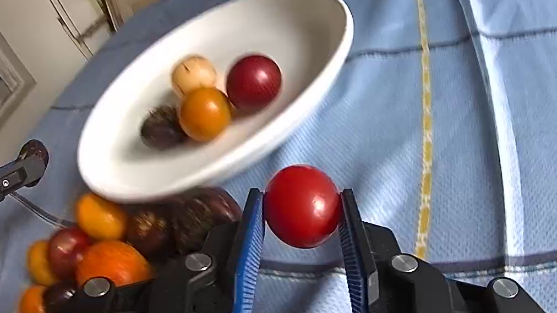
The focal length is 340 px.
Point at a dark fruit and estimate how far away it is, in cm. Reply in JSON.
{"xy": [161, 126], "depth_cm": 23.4}
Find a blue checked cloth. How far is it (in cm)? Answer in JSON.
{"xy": [547, 124], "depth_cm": 14.9}
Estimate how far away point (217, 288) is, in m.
0.07
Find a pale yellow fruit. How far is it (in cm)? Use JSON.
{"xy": [194, 73], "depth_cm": 26.6}
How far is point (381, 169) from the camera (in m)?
0.17
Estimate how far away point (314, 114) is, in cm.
22.8
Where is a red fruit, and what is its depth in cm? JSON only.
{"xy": [302, 207], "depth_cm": 11.1}
